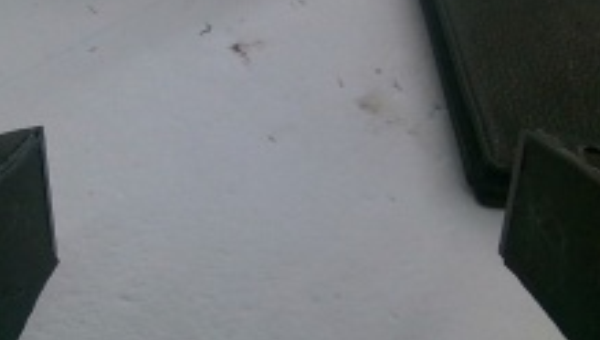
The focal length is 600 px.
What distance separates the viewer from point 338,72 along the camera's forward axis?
0.219 m

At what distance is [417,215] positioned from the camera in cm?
18.5

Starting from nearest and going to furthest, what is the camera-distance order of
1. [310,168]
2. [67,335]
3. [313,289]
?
[67,335] < [313,289] < [310,168]

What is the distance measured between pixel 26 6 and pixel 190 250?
0.122m

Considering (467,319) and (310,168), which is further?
(310,168)

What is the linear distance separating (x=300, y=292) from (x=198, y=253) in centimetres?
2.9

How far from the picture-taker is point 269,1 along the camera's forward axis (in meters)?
0.240

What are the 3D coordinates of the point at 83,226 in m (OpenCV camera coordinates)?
(-0.061, 0.016, 0.160)

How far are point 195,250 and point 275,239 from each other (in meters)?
0.023

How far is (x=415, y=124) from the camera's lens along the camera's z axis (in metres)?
0.209

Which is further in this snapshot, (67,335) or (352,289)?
(352,289)

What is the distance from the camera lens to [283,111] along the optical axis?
0.664 ft

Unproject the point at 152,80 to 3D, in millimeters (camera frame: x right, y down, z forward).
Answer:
(-51, -31, 200)

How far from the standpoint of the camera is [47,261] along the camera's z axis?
0.098 meters

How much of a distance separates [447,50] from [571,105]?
43mm

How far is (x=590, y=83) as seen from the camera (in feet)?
0.688

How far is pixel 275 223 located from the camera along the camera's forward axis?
6.82 inches

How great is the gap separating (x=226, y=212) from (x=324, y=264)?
0.104 ft

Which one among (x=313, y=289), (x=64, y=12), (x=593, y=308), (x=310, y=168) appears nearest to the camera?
(x=593, y=308)

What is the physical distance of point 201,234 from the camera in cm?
16.6

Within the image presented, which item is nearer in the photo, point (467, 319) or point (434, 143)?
point (467, 319)

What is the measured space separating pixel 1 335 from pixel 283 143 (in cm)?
12.3

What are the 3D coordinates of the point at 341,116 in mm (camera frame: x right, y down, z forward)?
(13, -18, 205)
